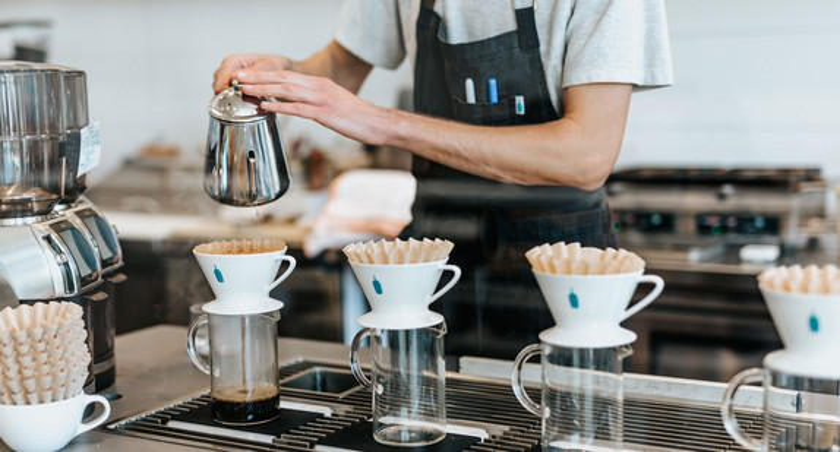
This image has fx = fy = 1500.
**Question:** Before I do anything, I need to know how wide the glass carafe at (577, 395) is. Measure in m.
**Answer:** about 0.12 metres

**Question:** Looking at this photo, what's the depth of the white ceramic pour-over dripper at (593, 307)? Measure in m.
**Answer:** about 1.53 metres

**Question:** Work out how long the paper coffee filter at (581, 259) is. Measure in m.
**Answer:** about 0.12 metres

**Question:** Is it the paper coffee filter at (581, 259) or the stainless steel kettle that's closer to the camera?
**Answer:** the paper coffee filter

